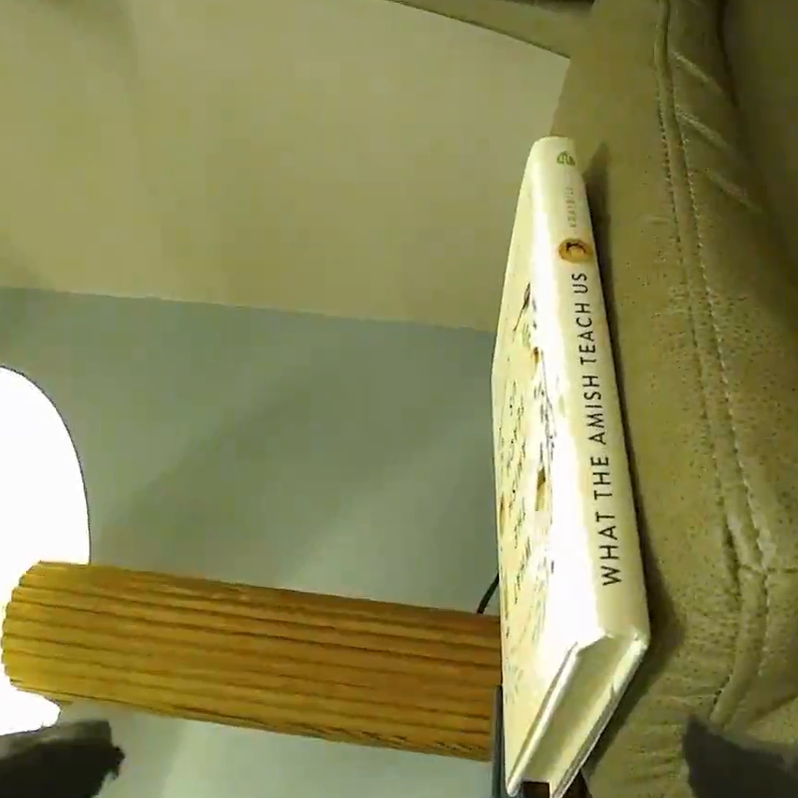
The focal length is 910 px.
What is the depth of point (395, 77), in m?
1.193
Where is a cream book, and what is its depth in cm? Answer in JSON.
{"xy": [570, 546], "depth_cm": 22.4}
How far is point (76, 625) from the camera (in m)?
0.740
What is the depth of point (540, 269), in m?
0.286
